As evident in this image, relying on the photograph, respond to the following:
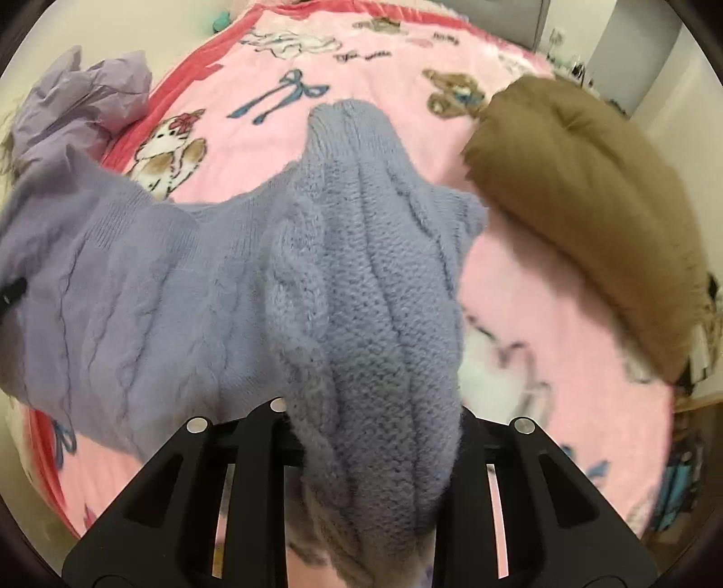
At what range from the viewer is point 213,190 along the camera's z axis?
30.9 centimetres

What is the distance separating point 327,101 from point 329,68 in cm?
14.6

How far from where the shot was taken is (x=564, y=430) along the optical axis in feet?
0.734

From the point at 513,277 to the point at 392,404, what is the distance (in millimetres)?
282

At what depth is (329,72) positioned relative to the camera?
1.409ft

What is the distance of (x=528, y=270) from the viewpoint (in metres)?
0.290

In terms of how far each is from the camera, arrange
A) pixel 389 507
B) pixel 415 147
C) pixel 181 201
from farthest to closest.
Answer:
1. pixel 415 147
2. pixel 181 201
3. pixel 389 507

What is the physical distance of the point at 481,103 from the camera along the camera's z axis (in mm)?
418

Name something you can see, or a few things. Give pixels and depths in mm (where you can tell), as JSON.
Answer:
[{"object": "brown padded jacket", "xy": [587, 217], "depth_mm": 198}, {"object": "sweater", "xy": [361, 281]}, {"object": "pink blanket", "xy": [280, 91], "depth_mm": 396}]

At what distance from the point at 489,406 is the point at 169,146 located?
574mm

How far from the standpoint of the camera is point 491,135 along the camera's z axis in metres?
0.248

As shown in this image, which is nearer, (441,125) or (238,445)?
(238,445)

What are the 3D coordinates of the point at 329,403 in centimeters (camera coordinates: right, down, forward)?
(-0.8, 2.9, 6.5)

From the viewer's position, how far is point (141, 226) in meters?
0.184

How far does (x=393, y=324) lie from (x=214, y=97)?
1.888 feet

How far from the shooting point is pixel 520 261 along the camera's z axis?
294mm

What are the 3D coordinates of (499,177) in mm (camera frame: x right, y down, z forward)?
(141, -112, 245)

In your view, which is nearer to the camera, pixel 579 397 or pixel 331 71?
pixel 579 397
